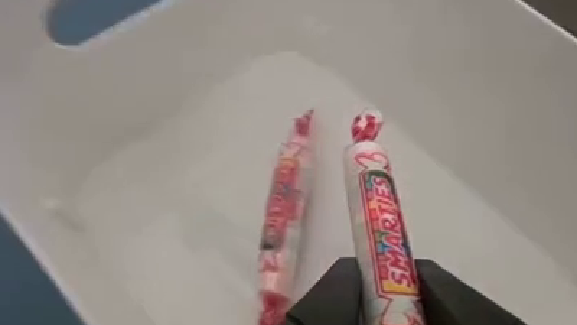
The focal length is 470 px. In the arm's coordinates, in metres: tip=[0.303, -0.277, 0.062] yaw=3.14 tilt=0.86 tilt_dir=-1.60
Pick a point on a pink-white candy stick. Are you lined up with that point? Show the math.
Pink-white candy stick: at (387, 273)
Where the gripper would land if lowered straight down: (392, 275)
Error right in the picture ~ -0.003 m
Error up in the picture ~ -0.004 m
Picture right, in the arm's axes = (cos(yaw), sin(yaw)) = (cos(3.14), sin(3.14)) = (-1.000, 0.002)
Picture up, in the arm's axes = (-sin(yaw), cos(yaw)) = (-0.002, -1.000)
Move = error right * picture right + error up * picture up = -0.003 * (-1.000, 0.002) + (-0.004) * (-0.002, -1.000) = (0.003, 0.004) m
New position = tip + move = (0.303, -0.277) + (0.003, 0.004) = (0.306, -0.273) m
Length of the move = sqrt(0.003**2 + 0.004**2) = 0.005 m
Lined up (within 0.02 m)? 0.005 < 0.02, so yes
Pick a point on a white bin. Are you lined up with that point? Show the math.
White bin: at (574, 166)
Where the gripper would land if lowered straight down: (392, 275)
Error right in the picture ~ 0.060 m
Error up in the picture ~ 0.041 m
Picture right, in the arm's axes = (cos(yaw), sin(yaw)) = (cos(3.14), sin(3.14)) = (-1.000, 0.002)
Picture up, in the arm's axes = (-sin(yaw), cos(yaw)) = (-0.002, -1.000)
Move = error right * picture right + error up * picture up = 0.060 * (-1.000, 0.002) + 0.041 * (-0.002, -1.000) = (-0.060, -0.041) m
New position = tip + move = (0.303, -0.277) + (-0.060, -0.041) = (0.243, -0.318) m
Length of the move = sqrt((-0.060)**2 + (-0.041)**2) = 0.073 m
Lined up (within 0.02 m)? 0.073 >= 0.02, so no
